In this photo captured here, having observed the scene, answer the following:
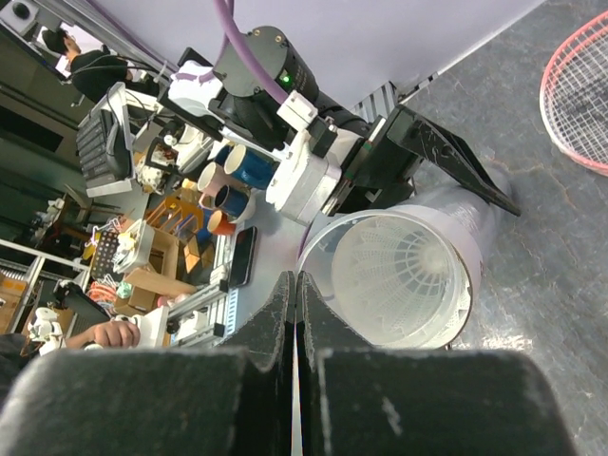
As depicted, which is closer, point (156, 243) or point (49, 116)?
point (156, 243)

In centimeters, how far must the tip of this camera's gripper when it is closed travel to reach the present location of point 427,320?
7.2

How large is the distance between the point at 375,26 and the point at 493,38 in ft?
0.66

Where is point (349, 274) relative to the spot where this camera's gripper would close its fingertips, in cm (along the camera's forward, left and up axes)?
(3.9, -2.6, -0.2)

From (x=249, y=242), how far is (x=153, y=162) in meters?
1.38

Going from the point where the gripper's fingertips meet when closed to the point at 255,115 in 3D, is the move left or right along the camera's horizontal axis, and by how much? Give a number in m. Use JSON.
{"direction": "left", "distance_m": 0.034}

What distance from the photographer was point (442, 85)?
0.66 metres

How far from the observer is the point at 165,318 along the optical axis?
101.2cm

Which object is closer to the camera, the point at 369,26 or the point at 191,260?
the point at 369,26

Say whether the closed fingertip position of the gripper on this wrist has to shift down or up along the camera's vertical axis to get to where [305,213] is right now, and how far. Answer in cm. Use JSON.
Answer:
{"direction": "up", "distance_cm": 3.0}

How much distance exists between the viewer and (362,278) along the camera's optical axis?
18.9cm

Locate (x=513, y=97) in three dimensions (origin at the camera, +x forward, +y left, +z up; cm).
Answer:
(53.9, -31.0, 19.3)

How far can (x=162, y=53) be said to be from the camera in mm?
728

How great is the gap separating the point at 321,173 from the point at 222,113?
0.21 m

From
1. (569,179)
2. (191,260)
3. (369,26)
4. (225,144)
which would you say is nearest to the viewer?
(569,179)

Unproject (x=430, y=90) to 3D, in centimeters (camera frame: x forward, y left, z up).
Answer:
(67.0, -23.4, 25.1)

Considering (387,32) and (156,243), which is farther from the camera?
(156,243)

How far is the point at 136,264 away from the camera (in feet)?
8.61

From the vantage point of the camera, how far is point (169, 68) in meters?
0.73

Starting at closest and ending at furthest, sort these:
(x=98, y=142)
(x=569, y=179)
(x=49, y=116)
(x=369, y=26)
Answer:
(x=569, y=179)
(x=369, y=26)
(x=98, y=142)
(x=49, y=116)

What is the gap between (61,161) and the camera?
15.066 feet

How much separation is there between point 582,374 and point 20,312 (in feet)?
13.50

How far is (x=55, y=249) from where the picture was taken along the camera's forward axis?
452.4cm

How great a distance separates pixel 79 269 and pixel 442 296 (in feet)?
15.53

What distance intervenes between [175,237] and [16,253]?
5.969 feet

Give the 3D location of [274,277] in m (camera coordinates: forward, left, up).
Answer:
(0.786, 0.059, -0.103)

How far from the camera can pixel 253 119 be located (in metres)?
0.29
